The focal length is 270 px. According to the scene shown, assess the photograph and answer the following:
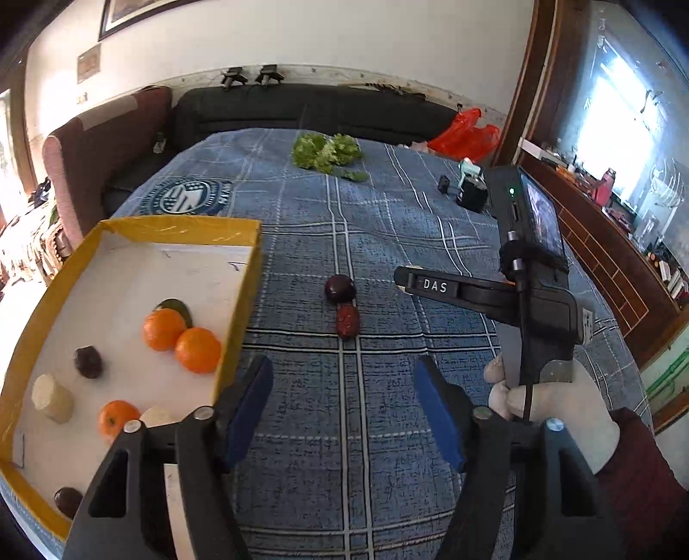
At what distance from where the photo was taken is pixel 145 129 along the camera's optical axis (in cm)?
96.6

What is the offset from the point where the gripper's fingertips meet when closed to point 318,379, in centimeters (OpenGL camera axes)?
(-1.9, -3.2, -5.8)

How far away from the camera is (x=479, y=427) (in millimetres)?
65

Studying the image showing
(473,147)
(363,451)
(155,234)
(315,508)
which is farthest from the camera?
(473,147)

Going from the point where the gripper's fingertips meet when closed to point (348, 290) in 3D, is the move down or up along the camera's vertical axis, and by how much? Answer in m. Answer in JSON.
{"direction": "up", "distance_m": 0.035}

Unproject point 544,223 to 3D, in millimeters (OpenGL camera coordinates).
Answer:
(125, 41, -126)

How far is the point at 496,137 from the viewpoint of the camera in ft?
3.080

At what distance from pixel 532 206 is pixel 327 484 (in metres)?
0.210

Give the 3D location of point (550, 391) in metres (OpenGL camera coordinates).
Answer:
(0.122, -0.060, -0.112)

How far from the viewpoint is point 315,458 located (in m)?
0.147

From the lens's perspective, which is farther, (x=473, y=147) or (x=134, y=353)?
(x=473, y=147)

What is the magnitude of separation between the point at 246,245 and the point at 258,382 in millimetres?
196

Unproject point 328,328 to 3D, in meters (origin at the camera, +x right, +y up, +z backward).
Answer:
(-0.013, -0.032, -0.222)

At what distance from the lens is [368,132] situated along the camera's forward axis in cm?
126.8

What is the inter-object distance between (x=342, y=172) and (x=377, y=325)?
1.081 feet

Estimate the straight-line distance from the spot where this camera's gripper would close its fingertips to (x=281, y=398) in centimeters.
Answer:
7.4

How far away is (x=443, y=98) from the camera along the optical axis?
128.9cm

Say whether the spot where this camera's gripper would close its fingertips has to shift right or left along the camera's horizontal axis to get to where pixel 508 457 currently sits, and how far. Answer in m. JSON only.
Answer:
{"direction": "right", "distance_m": 0.044}

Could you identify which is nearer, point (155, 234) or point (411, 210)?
point (155, 234)

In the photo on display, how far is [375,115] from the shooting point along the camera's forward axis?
123.0 cm

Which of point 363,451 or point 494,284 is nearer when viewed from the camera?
point 494,284

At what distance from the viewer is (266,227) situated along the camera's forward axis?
12.21 inches

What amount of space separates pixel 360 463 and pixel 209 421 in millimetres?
122

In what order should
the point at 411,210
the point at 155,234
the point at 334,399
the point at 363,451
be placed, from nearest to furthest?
the point at 363,451 → the point at 334,399 → the point at 155,234 → the point at 411,210

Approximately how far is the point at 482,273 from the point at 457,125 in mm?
1040

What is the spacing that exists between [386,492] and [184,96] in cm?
182.4

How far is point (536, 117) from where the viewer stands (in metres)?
0.917
